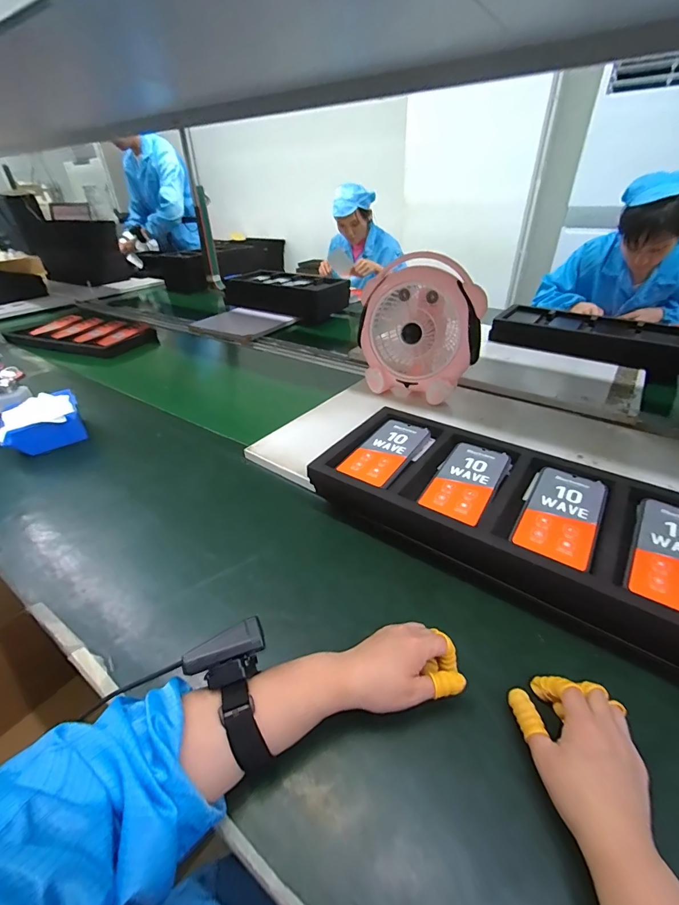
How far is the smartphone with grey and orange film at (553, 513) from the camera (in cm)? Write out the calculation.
Edges: (582, 477), (552, 560)
True span ≈ 10.7 cm
Apparent span = √((582 − 552)² + (560 − 477)²) = 88 px
Focal length ≈ 380 px
Distance = focal length × true span / apparent span = 380 × 10.7 / 88 = 46.2 cm
